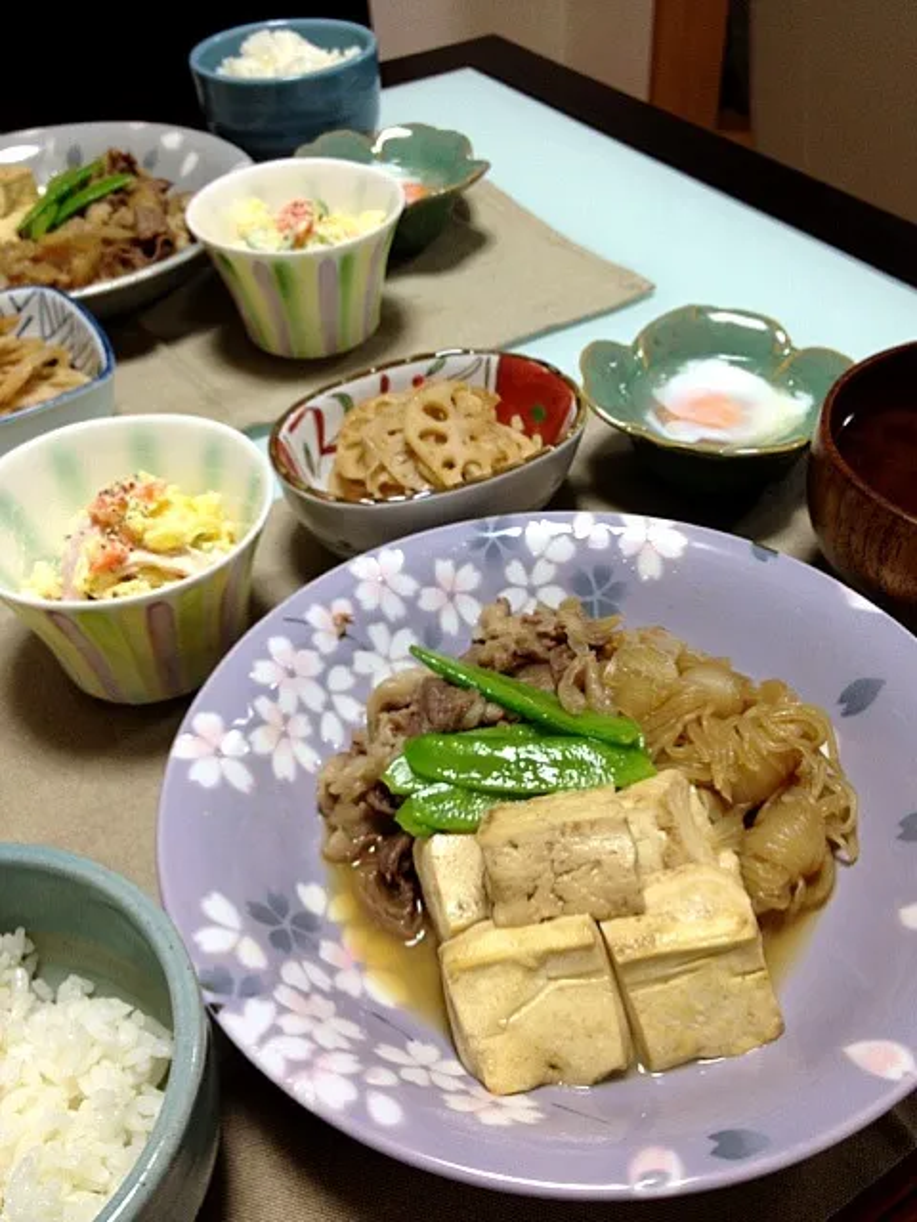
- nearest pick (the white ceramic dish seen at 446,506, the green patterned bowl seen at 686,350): The white ceramic dish.
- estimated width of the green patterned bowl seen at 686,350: 10 centimetres.
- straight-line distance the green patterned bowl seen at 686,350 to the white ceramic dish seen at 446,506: 16 centimetres.
